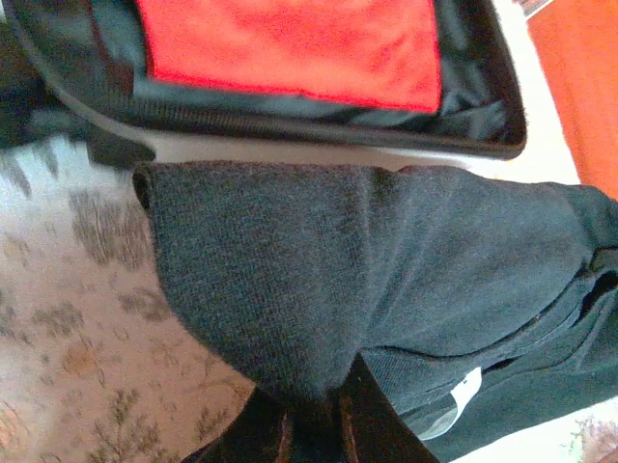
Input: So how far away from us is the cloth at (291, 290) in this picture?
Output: About 77 mm.
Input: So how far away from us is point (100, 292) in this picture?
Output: About 209 mm.
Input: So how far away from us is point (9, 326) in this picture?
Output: About 184 mm.
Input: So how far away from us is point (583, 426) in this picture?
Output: About 421 mm.
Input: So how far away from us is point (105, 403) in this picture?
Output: About 196 mm.
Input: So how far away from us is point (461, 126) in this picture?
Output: About 350 mm.
